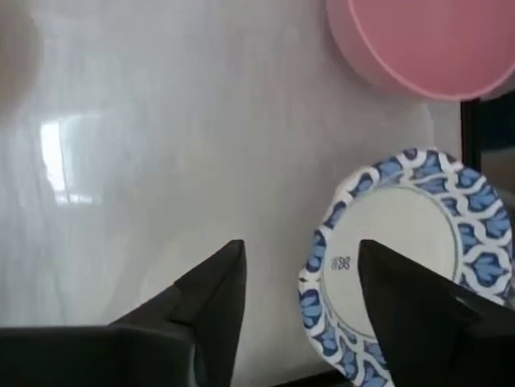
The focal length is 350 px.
Tell me the along-axis distance from the gripper's tips to the blue-and-white patterned bowl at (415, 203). 17.8 centimetres
The blue-and-white patterned bowl is on the left or the right of the end effector? right
